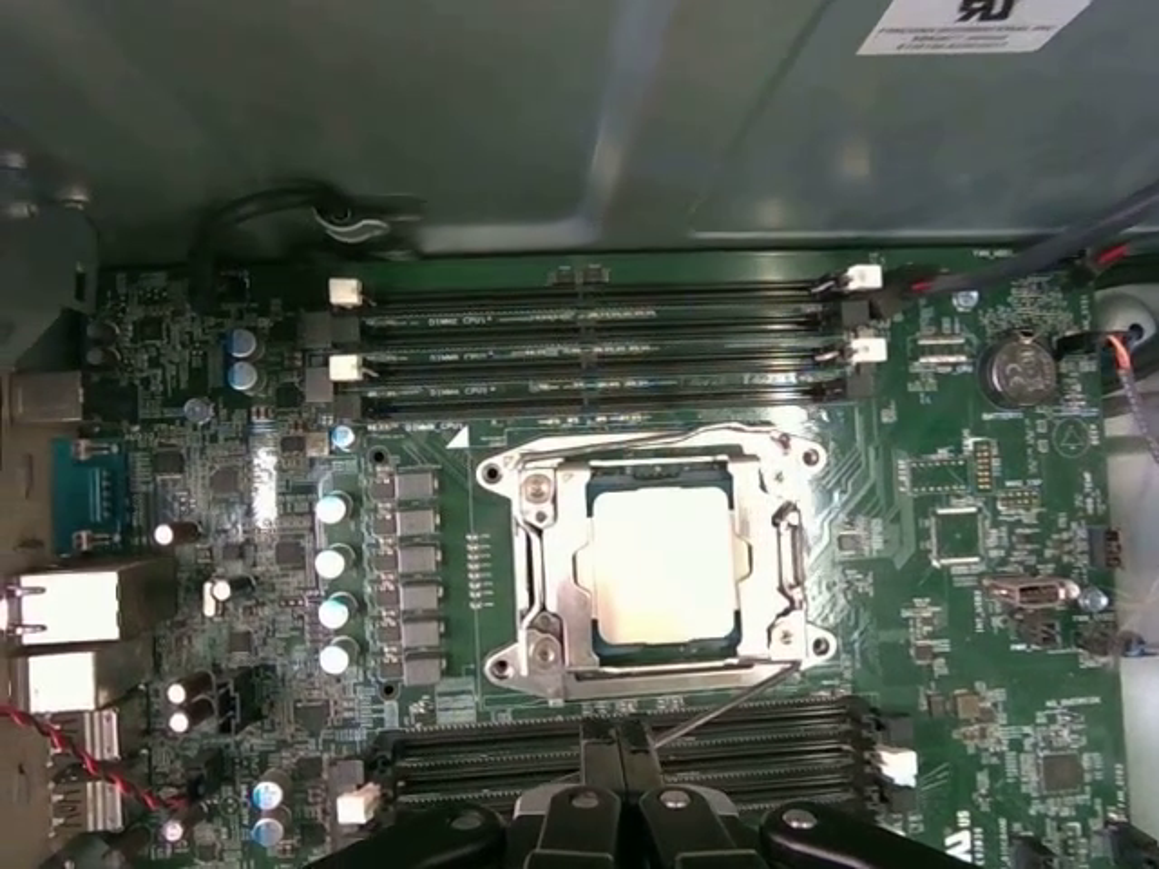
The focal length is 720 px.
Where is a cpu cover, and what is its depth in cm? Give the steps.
Pixel: (573, 574)
Edges: (513, 571), (806, 552)
Span in the image = √((806 − 513)² + (571 − 552)²) = 294 px
Real span ≈ 8.5 cm
Distance = focal length × real span ÷ span in the image = 720 × 8.5 ÷ 294 = 20.8 cm
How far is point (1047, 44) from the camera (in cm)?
11.5
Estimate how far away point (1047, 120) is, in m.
0.141
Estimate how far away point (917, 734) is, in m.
0.214
